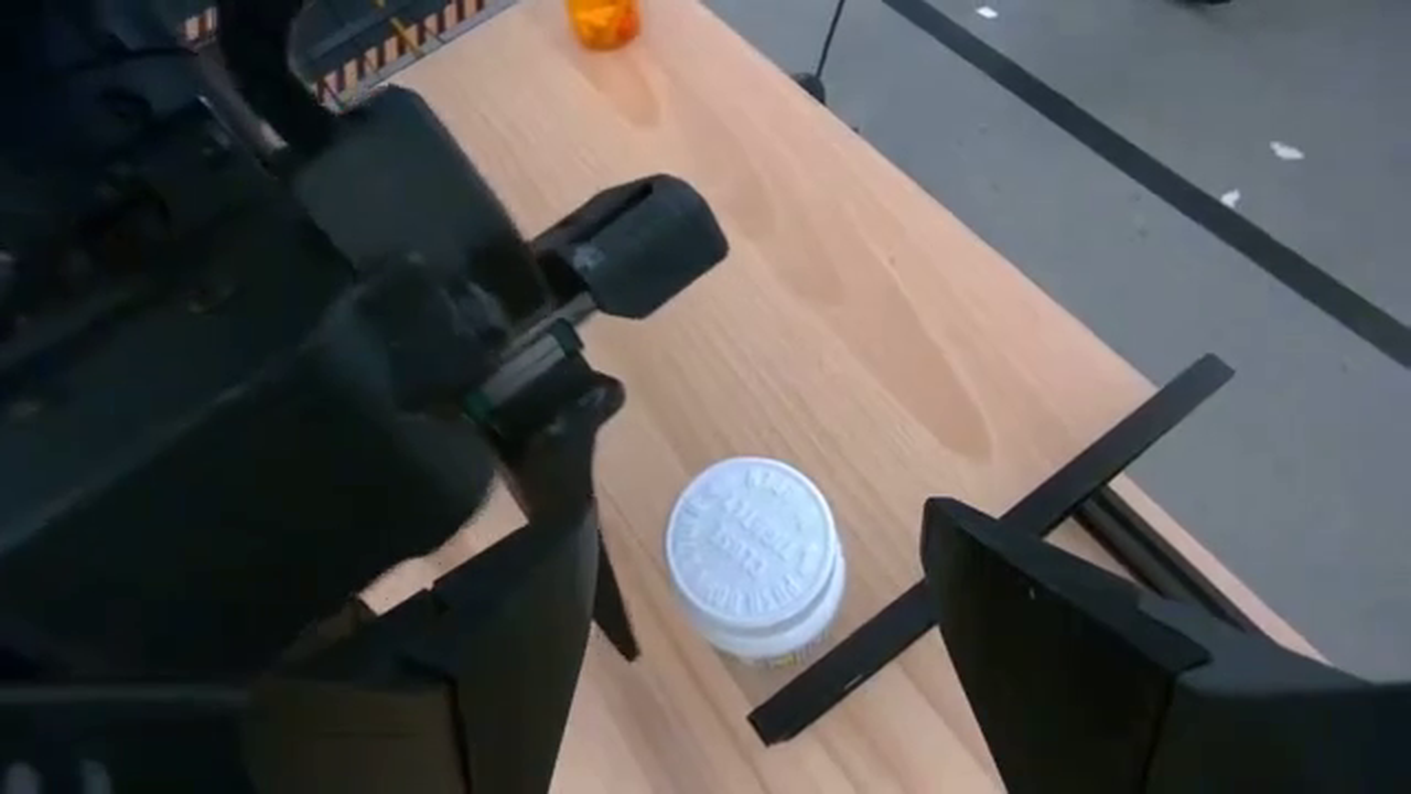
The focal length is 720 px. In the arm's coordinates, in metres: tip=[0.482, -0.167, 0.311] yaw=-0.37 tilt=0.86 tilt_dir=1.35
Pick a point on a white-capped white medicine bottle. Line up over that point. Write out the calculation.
White-capped white medicine bottle: pixel (752, 559)
Where the gripper would land: (793, 618)
Offset right in the picture: about -0.010 m
Offset up in the picture: about 0.013 m
Picture right, in the arm's axes = (cos(yaw), sin(yaw)) = (cos(-0.37), sin(-0.37)) = (0.932, -0.362)
Picture up, in the arm's axes = (-sin(yaw), cos(yaw)) = (0.362, 0.932)
Move = offset right * picture right + offset up * picture up = -0.010 * (0.932, -0.362) + 0.013 * (0.362, 0.932) = (-0.005, 0.016) m
Goal = tip + move = (0.482, -0.167) + (-0.005, 0.016) = (0.477, -0.151) m
Length of the move = sqrt((-0.005)^2 + 0.016^2) = 0.017 m
Lined up before the move (within 0.02 m)? 0.017 < 0.02, so yes
